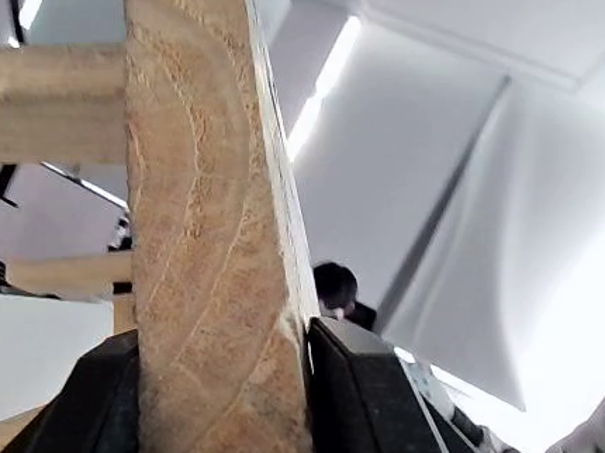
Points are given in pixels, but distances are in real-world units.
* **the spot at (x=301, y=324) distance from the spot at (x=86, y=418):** 40 mm
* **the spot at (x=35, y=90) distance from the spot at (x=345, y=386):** 121 mm
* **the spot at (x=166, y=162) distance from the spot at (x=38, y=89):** 61 mm
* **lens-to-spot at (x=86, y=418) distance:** 55 mm
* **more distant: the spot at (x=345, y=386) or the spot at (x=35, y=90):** the spot at (x=35, y=90)
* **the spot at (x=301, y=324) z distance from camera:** 79 mm
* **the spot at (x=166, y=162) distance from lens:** 94 mm
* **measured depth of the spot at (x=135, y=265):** 82 mm
